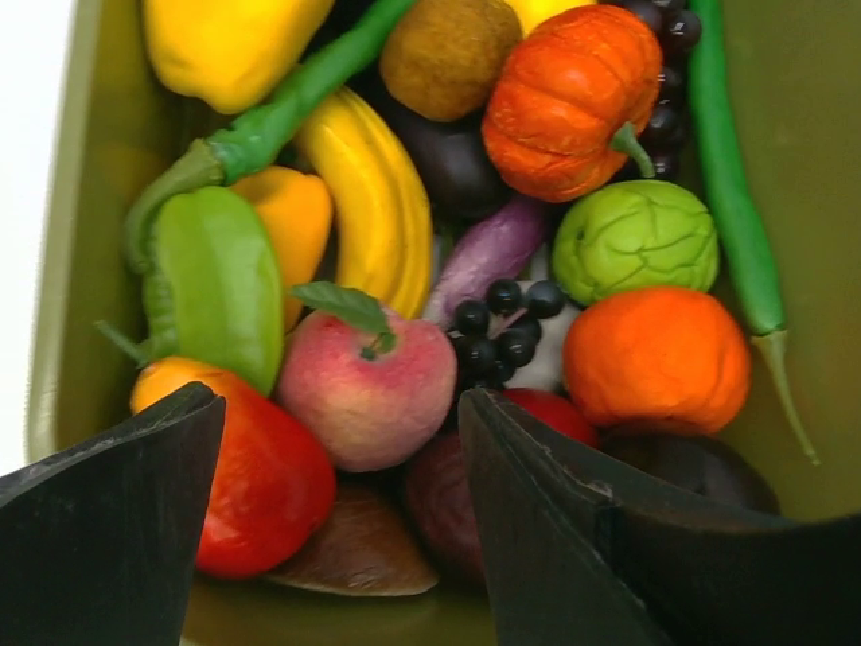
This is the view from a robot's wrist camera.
Before grasping the yellow pepper @ (223,43), does the gripper need to go left? Return a boolean.
true
is the orange pumpkin more right than the gripper fingers
Return a boolean.
true
Please say distance from gripper finger tip until the orange fruit. [cm] Just the number.
14.3
